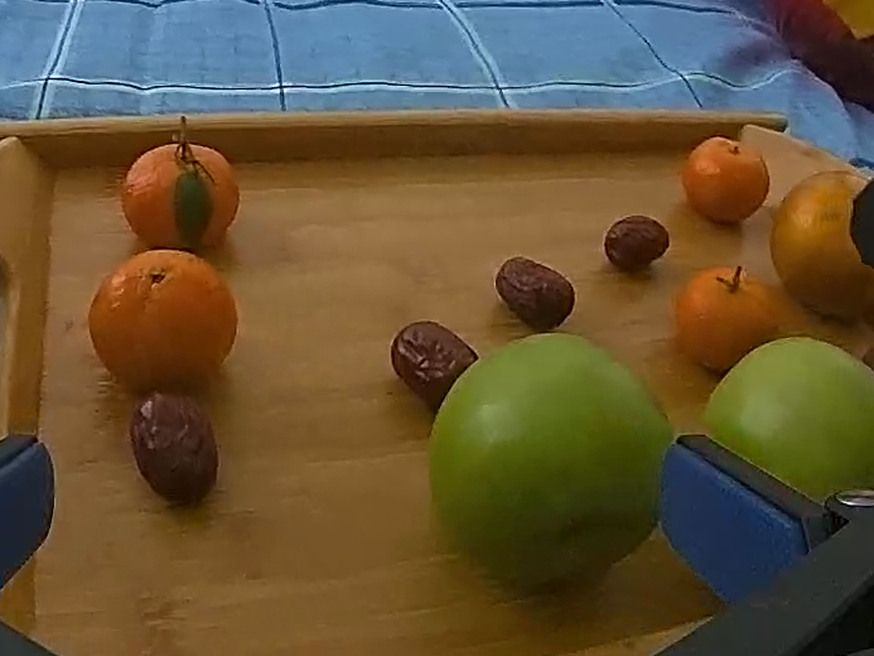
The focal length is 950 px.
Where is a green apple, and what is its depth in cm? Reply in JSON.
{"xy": [551, 461], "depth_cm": 19.8}
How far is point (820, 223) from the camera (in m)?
0.308
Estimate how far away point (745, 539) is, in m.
0.105
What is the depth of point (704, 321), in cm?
28.8
